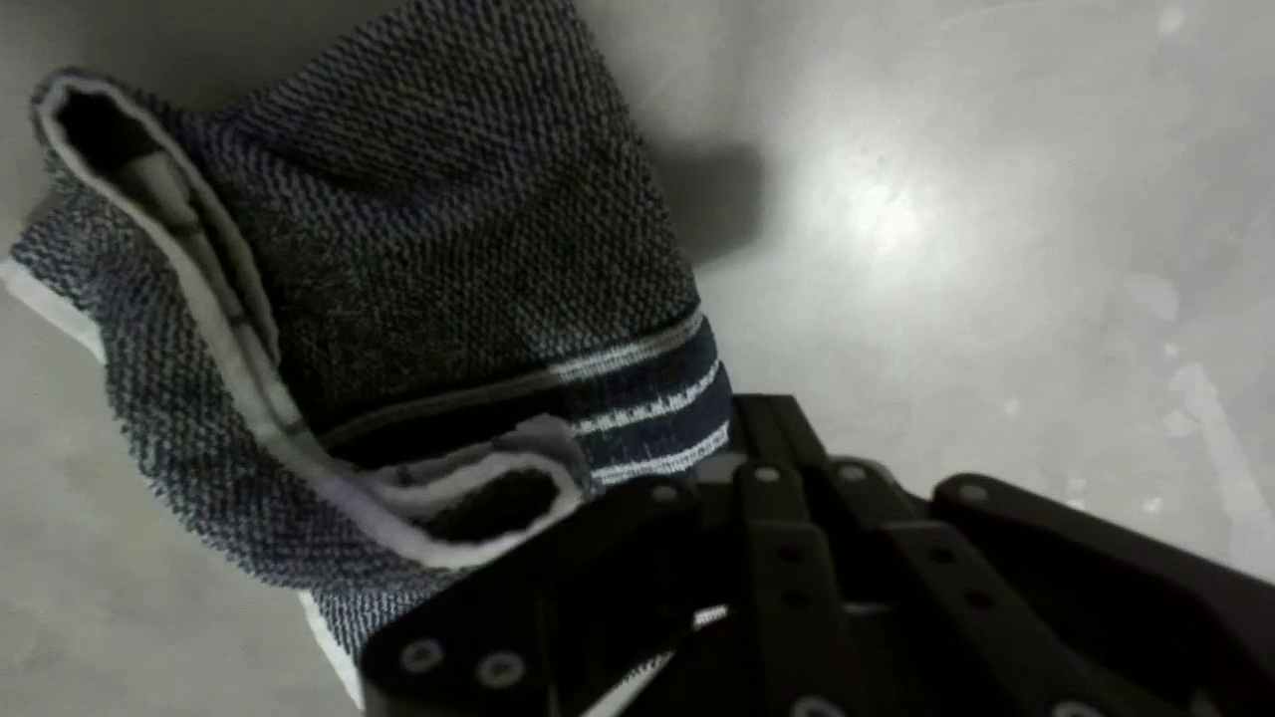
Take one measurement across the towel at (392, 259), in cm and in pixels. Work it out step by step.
True size ≈ 15.7 cm
Edges: (115, 414), (633, 126)
Size in the image = √((633 - 115)² + (414 - 126)²) = 593 px
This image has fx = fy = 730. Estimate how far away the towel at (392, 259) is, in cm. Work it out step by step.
Distance = focal length · true size / size in the image = 730 · 15.7 / 593 = 19.3 cm
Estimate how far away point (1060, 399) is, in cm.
26.5
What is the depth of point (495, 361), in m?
0.225
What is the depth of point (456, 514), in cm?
20.3
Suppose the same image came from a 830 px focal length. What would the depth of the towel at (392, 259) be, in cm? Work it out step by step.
Distance = focal length · true size / size in the image = 830 · 15.7 / 593 = 22.0 cm
